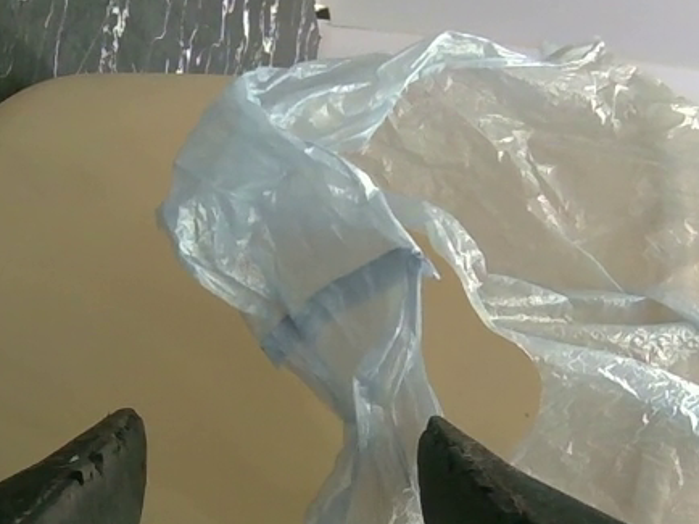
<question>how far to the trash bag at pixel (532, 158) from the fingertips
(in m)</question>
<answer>0.106 metres</answer>
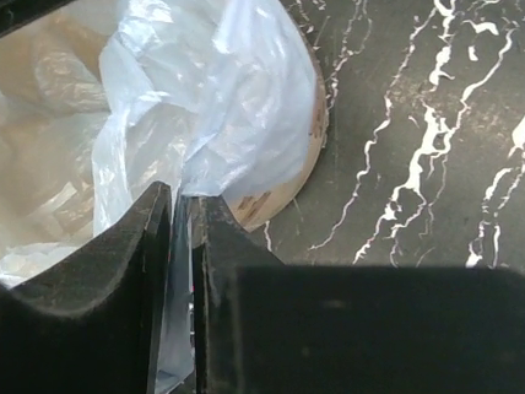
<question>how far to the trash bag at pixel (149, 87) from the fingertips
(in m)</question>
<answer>0.040 metres</answer>
